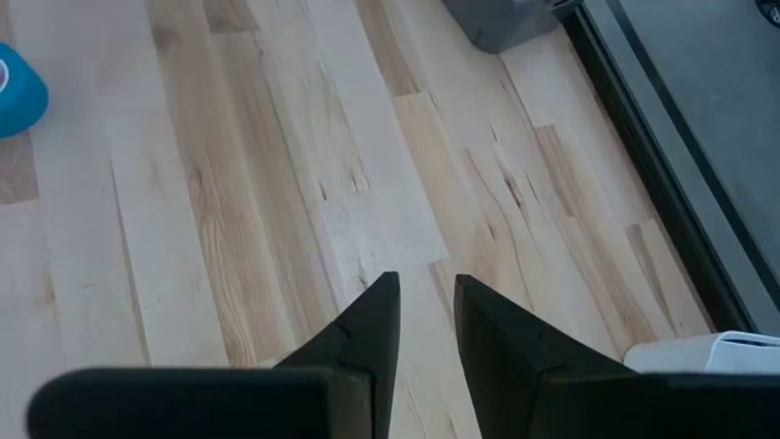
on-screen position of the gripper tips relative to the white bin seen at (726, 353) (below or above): Above.
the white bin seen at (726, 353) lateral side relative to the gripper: Right.
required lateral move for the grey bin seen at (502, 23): Right.
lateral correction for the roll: Left.
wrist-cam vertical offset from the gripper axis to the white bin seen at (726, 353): 5.5 inches down.
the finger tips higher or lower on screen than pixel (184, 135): Lower.
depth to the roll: 10.2 inches.
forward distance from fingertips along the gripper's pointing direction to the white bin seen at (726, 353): 5.6 inches.
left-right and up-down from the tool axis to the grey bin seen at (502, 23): 3.5 inches right; 3.8 inches up.
